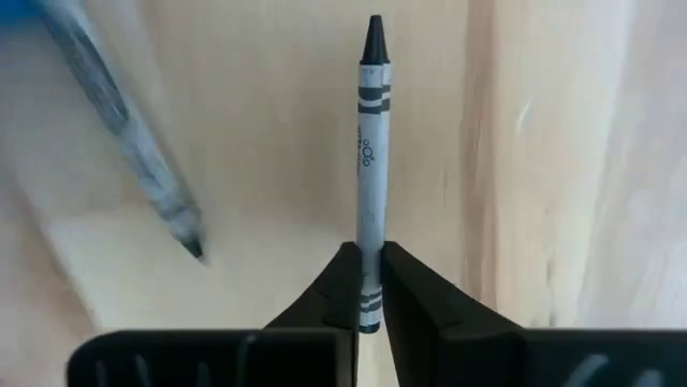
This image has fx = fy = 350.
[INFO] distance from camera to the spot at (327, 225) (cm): 12
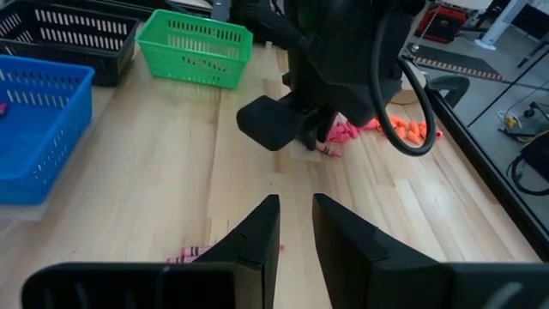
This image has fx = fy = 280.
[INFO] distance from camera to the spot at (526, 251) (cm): 33
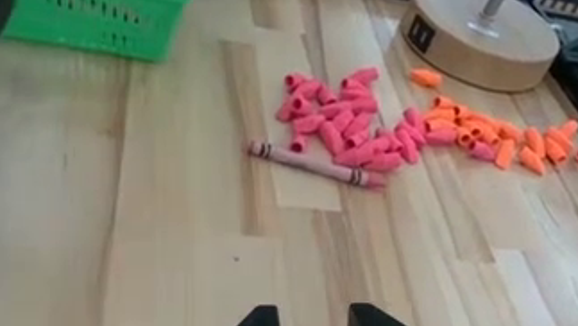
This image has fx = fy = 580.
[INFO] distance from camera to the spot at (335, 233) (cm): 34
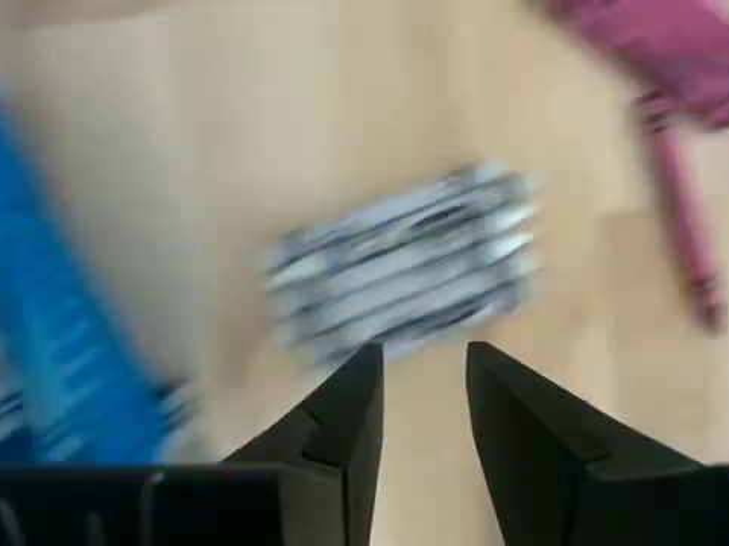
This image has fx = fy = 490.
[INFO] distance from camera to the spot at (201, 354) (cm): 17
